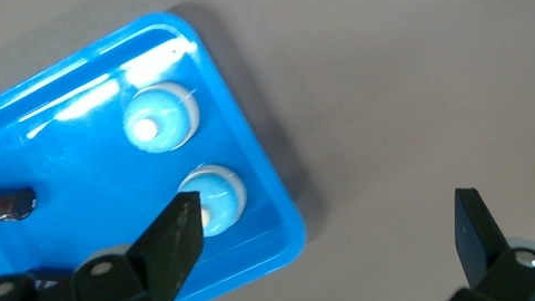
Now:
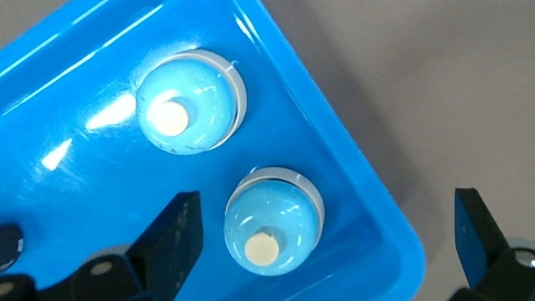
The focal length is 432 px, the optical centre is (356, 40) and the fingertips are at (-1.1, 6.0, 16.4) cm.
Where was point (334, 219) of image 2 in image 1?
[251, 205]
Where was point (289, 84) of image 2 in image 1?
[226, 115]
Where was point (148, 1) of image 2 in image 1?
[133, 50]
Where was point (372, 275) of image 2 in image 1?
[270, 245]
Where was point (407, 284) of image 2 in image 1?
[288, 255]
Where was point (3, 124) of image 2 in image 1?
[27, 122]
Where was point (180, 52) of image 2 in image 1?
[155, 84]
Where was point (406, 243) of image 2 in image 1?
[294, 226]
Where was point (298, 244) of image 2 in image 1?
[223, 217]
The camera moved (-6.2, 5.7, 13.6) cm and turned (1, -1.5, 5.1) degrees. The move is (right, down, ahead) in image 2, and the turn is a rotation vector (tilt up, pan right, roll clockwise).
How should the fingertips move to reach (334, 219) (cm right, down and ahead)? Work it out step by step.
Same point in image 1: (251, 205)
Lens distortion: small
With the camera's turn undone = (251, 205) rotated by (-1, 1.5, -5.1) degrees = (278, 221)
Parallax in x = 278 - 334 = -56 px
Pixels from centre = 278 - 356 = -78 px
Depth = (focal length * move right - pixels from centre * move ahead) / parallax = (432 * (-6.2) - (-78) * 13.6) / (-56) = (-2678.4 - (-1060.8)) / (-56) = -1617.6 / (-56) = 28.9 cm
Right of the camera = (x - centre x) * depth / focal length = (334 - 356) * 28.9 / 432 = -1.5 cm
Down from the camera = (y - centre y) * depth / focal length = (219 - 40) * 28.9 / 432 = 12.0 cm
Offset = (right, down, depth) - fingertips = (-1.5, 12.0, 28.9) - (-1.1, 6.0, 16.4) = (-0.4, 6.0, 12.5) cm
Would closing now pinch that exact spot? no
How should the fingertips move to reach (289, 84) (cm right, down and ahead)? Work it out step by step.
Same point in image 1: (226, 115)
Lens distortion: small
With the camera's turn undone = (226, 115) rotated by (-1, 1.5, -5.1) degrees = (245, 133)
Parallax in y = 133 - 84 = 49 px
Pixels from centre = 133 - 40 = 93 px
Depth = (focal length * move down - pixels from centre * move ahead) / parallax = (432 * 5.7 - 93 * 13.6) / 49 = (2462.4 - 1264.8) / 49 = 1197.6 / 49 = 24.4 cm
Right of the camera = (x - centre x) * depth / focal length = (289 - 356) * 24.4 / 432 = -3.8 cm
Down from the camera = (y - centre y) * depth / focal length = (84 - 40) * 24.4 / 432 = 2.5 cm
Offset = (right, down, depth) - fingertips = (-3.8, 2.5, 24.4) - (-1.1, 6.0, 16.4) = (-2.7, -3.5, 8.0) cm
Would closing now pinch that exact spot? no
